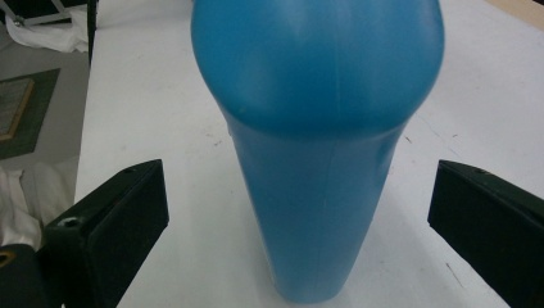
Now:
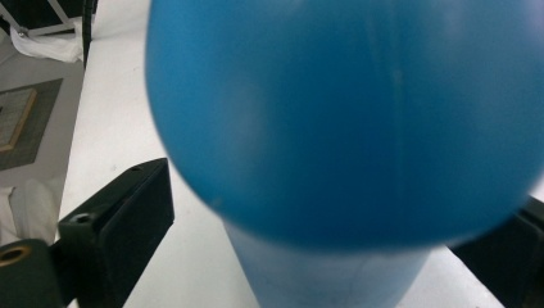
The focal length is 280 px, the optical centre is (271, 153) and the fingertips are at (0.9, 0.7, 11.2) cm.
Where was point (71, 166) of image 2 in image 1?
[84, 145]
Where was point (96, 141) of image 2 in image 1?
[106, 123]
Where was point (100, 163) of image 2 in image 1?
[111, 143]
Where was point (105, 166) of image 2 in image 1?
[116, 146]
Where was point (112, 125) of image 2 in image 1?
[120, 109]
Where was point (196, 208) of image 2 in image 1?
[201, 183]
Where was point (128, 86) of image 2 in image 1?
[134, 74]
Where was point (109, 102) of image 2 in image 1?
[116, 87]
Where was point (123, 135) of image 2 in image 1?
[132, 118]
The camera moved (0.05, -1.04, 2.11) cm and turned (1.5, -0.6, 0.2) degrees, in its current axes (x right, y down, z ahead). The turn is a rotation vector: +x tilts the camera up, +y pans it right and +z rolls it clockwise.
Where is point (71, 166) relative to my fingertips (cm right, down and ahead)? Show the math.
Same point in image 1: (84, 145)
Lens distortion: small
With the camera's turn undone = (84, 145) rotated by (-1.5, 0.6, -0.2) degrees = (88, 153)
Parallax in x = 88 - 71 = 17 px
Pixels from centre = 88 - 271 = -183 px
Depth = (focal length * move right - pixels from centre * move ahead) / parallax = (280 * 0.05 - (-183) * 2.11) / 17 = (14 - (-386.13)) / 17 = 400.13 / 17 = 23.5 cm
Right of the camera ~ -17.0 cm
Down from the camera ~ 1.1 cm
From the fingertips = (right, down, depth) - fingertips = (-17.0, 1.1, 23.5) - (0.9, 0.7, 11.2) = (-17.9, 0.4, 12.3) cm
Would closing now pinch that exact spot? no
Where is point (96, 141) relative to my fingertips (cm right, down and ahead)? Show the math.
Same point in image 1: (106, 123)
Lens distortion: small
With the camera's turn undone = (106, 123) rotated by (-1.5, 0.6, -0.2) degrees = (110, 131)
Parallax in x = 110 - 96 = 14 px
Pixels from centre = 110 - 271 = -161 px
Depth = (focal length * move right - pixels from centre * move ahead) / parallax = (280 * 0.05 - (-161) * 2.11) / 14 = (14 - (-339.71)) / 14 = 353.71 / 14 = 25.3 cm
Right of the camera = (x - centre x) * depth / focal length = (96 - 271) * 25.3 / 280 = -15.8 cm
Down from the camera = (y - centre y) * depth / focal length = (141 - 153) * 25.3 / 280 = -1.1 cm
From the fingertips = (right, down, depth) - fingertips = (-15.8, -1.1, 25.3) - (0.9, 0.7, 11.2) = (-16.7, -1.8, 14.1) cm
Would closing now pinch that exact spot? no
